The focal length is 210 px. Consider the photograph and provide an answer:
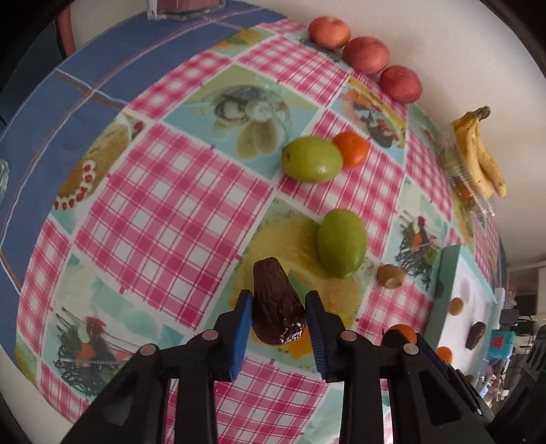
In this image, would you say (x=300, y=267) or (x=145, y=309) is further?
(x=300, y=267)

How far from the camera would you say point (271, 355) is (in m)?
0.14

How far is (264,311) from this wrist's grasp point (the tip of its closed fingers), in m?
0.02

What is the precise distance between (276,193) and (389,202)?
0.421 ft

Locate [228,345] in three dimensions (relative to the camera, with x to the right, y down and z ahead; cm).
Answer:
(-1.8, 4.0, 7.2)

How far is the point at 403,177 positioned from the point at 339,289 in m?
0.16

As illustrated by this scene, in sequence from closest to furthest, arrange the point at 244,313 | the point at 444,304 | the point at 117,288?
the point at 244,313, the point at 117,288, the point at 444,304

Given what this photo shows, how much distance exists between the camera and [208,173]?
147mm

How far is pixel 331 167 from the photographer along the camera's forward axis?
0.15 m

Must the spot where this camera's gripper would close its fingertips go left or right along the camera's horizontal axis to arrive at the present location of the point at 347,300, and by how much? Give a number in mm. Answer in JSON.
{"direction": "right", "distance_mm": 61}

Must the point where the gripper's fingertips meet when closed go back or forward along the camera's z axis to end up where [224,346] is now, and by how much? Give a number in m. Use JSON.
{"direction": "back", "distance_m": 0.059}

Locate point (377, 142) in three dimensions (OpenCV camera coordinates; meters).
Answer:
(0.119, -0.116, 0.208)

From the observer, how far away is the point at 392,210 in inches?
7.89

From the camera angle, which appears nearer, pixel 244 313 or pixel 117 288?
pixel 244 313

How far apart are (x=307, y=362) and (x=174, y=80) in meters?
0.29

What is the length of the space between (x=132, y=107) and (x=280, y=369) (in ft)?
0.87

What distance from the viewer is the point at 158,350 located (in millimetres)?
63

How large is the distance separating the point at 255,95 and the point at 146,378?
22.7 cm

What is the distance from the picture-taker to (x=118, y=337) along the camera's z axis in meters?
0.11

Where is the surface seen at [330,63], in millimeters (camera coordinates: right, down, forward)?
(80, -260, 219)

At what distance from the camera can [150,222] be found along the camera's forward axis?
0.423 ft

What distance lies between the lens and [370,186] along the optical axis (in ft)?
0.64

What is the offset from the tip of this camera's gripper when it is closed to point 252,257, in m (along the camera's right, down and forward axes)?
(-0.017, -0.023, 0.017)

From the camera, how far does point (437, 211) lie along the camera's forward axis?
22.7 cm

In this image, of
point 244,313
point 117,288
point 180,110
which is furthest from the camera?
point 180,110

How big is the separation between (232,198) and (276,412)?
177 mm

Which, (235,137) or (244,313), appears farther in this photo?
(235,137)
